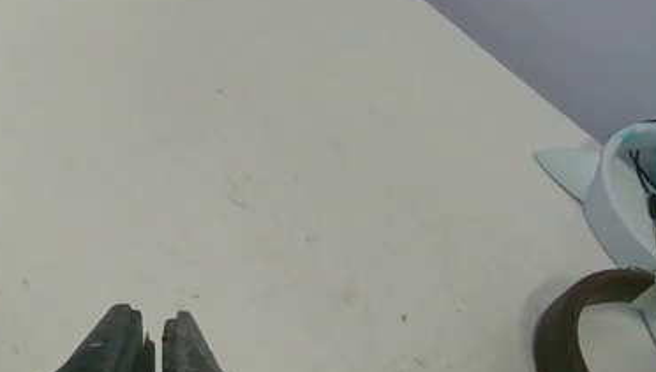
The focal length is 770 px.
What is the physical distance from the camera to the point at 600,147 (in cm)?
69.8

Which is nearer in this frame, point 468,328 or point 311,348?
point 311,348

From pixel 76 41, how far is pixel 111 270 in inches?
7.23

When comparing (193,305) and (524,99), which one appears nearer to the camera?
(193,305)

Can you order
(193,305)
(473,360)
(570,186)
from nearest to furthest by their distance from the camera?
(193,305) < (473,360) < (570,186)

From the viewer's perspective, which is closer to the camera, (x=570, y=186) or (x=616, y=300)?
(x=616, y=300)

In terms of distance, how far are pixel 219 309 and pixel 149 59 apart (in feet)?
0.66

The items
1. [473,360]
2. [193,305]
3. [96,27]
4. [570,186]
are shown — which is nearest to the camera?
[193,305]

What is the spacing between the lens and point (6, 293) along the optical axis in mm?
362

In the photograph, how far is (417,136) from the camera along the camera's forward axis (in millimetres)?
596

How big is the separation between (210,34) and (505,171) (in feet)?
0.80

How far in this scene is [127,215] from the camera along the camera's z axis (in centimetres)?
42.8

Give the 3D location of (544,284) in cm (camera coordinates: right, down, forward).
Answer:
(14.3, 6.8, 55.0)

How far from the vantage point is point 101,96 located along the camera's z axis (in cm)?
47.9

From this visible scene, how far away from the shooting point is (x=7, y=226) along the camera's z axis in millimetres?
387

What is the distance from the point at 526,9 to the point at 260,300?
17.60 inches

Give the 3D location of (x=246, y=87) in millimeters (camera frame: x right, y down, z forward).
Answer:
(-60, -70, 546)

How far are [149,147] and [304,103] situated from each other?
13.8 cm

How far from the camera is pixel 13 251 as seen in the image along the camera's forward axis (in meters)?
0.38

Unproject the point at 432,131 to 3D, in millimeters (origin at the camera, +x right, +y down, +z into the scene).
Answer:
(76, -40, 609)

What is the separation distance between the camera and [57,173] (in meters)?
0.42

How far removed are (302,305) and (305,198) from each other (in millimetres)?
85

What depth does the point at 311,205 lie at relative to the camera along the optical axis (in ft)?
1.64
